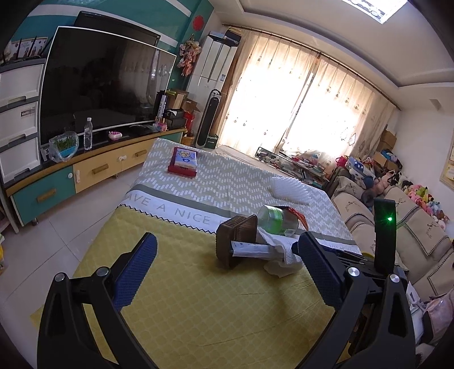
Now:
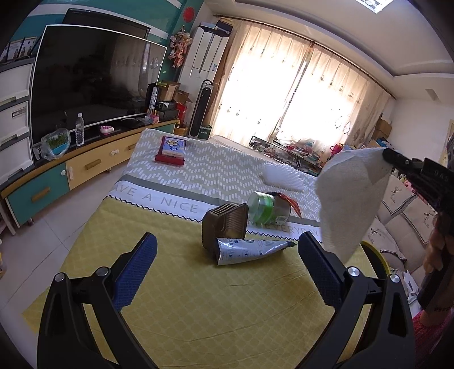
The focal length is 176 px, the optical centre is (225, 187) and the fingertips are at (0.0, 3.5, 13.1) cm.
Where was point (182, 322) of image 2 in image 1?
[196, 329]
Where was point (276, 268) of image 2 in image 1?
[284, 279]
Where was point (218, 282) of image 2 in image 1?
[230, 291]
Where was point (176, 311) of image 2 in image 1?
[190, 318]
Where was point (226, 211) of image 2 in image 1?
[237, 223]
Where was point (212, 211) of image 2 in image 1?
[225, 224]
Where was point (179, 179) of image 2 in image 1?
[192, 191]
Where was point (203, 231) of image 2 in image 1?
[217, 243]
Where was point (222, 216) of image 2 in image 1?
[234, 228]
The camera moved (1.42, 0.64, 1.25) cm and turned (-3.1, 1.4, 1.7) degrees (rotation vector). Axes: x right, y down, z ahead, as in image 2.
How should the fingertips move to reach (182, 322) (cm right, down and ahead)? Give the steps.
Match in image 1: (196, 329)
Lens distortion: too large to triangulate
Depth ≈ 13.8 cm
Right of the camera ≈ -4.6 cm
Down from the camera ≈ 14.1 cm
From the fingertips = (right, down, depth) - fingertips = (-4.6, 14.1, 13.8) - (0.0, 3.5, 13.1) = (-4.6, 10.6, 0.7) cm
Would the fingertips close on that exact spot? no
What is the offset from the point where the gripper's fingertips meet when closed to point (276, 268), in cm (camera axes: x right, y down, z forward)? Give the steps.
Match in image 1: (284, 279)
Lens distortion: too large to triangulate
Depth ≈ 23.9 cm
Right of the camera ≈ 7.7 cm
Down from the camera ≈ 12.4 cm
From the fingertips = (right, down, depth) - fingertips = (7.7, 12.4, 23.9) - (0.0, 3.5, 13.1) = (7.7, 8.9, 10.8) cm
Would the fingertips close on that exact spot? no
